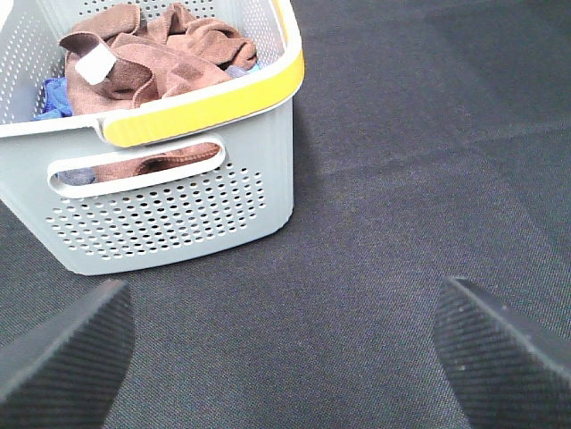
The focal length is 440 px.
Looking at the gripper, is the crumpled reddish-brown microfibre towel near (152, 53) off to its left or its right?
My answer: left.
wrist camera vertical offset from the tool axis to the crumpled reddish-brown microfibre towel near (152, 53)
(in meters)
Around 0.044 m up, I think.
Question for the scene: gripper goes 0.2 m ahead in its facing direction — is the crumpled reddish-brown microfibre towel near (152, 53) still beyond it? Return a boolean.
True
